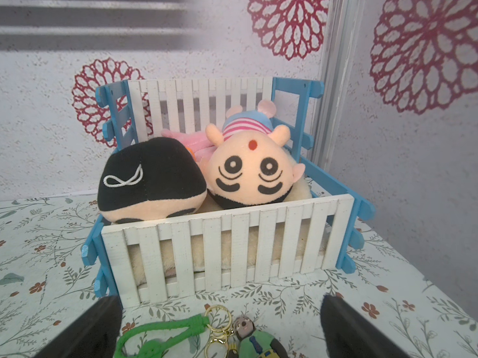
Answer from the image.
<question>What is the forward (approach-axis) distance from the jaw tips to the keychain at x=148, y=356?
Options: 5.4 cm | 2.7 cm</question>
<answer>5.4 cm</answer>
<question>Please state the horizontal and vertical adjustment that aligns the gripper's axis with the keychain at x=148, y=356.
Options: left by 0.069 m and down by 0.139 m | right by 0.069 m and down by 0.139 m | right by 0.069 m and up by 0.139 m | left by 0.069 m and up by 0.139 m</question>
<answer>left by 0.069 m and down by 0.139 m</answer>
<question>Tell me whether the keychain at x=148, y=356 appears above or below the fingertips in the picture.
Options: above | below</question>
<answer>below</answer>
